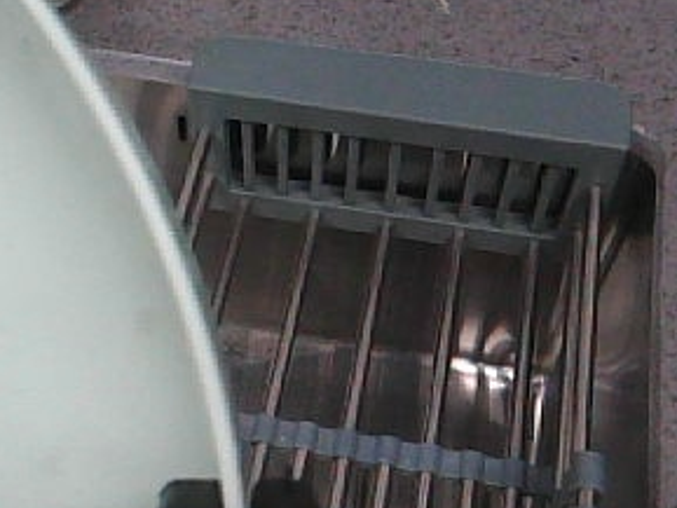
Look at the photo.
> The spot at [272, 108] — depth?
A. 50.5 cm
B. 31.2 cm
A
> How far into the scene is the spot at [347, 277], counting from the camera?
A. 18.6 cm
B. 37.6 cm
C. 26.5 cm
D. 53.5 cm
D
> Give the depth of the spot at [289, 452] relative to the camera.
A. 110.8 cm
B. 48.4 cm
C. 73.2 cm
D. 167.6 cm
B
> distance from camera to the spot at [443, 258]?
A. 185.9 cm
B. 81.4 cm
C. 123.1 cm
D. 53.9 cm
D
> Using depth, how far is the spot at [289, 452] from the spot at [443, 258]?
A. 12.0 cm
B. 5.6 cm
A
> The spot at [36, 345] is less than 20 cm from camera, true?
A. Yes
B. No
A
